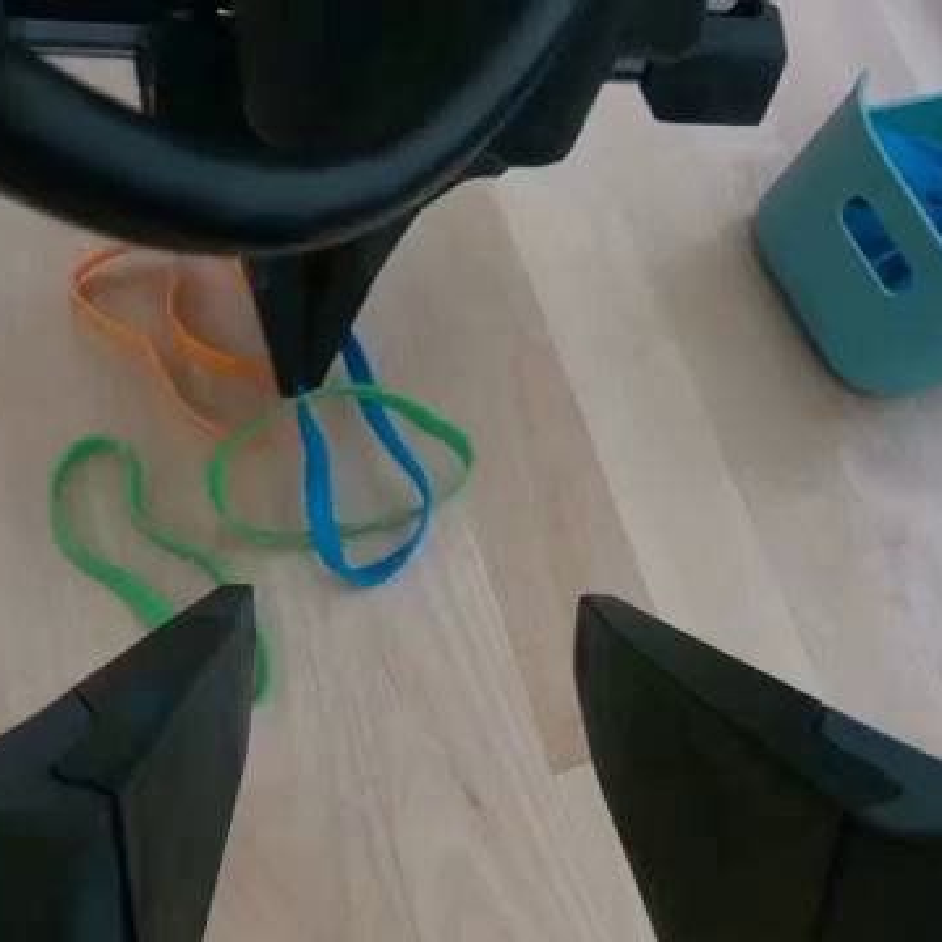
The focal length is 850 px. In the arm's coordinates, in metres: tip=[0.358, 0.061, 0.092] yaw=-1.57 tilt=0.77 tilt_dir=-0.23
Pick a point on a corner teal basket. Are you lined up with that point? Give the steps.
Corner teal basket: pixel (911, 338)
Spot straight below the gripper: (297, 710)
Error right in the picture ≈ 0.186 m
Error up in the picture ≈ 0.113 m
Picture right, in the arm's axes = (cos(yaw), sin(yaw)) = (cos(-1.57), sin(-1.57)) = (0.001, -1.000)
Picture up, in the arm's axes = (-sin(yaw), cos(yaw)) = (1.000, 0.001)
Move = error right * picture right + error up * picture up = 0.186 * (0.001, -1.000) + 0.113 * (1.000, 0.001) = (0.113, -0.186) m
Goal = tip + move = (0.358, 0.061) + (0.113, -0.186) = (0.471, -0.125) m
Distance to move = sqrt(0.113^2 + (-0.186)^2) = 0.218 m
Lined up (within 0.02 m)? 0.218 >= 0.02, so no
